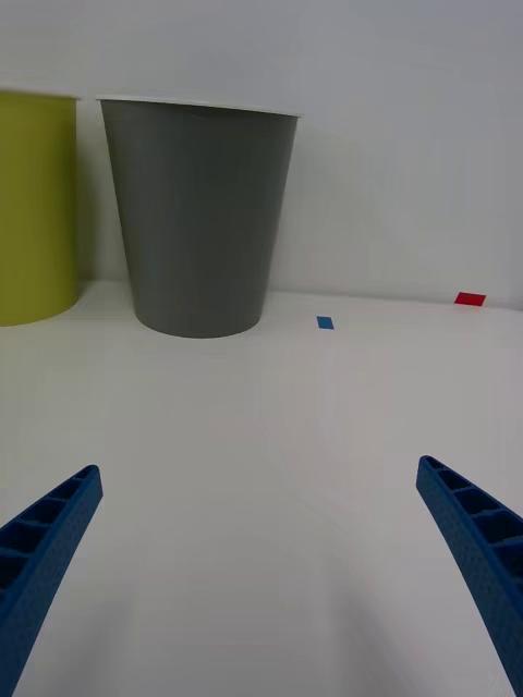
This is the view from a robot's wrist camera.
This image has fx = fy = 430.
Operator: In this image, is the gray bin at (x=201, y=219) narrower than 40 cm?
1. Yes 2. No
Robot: 1.
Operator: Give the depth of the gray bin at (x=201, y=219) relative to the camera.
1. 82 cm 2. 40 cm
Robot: 2.
